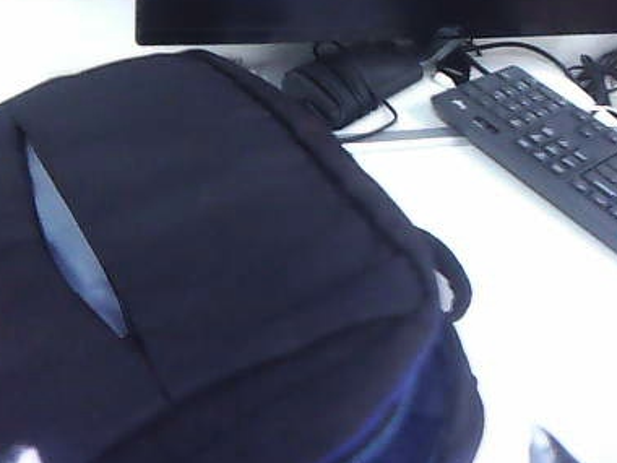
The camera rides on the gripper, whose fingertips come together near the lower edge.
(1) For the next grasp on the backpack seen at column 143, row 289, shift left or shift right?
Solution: left
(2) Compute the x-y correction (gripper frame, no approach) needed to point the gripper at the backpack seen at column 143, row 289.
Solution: left 8.4cm, then down 12.7cm
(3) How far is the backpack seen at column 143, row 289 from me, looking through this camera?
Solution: 32.4cm
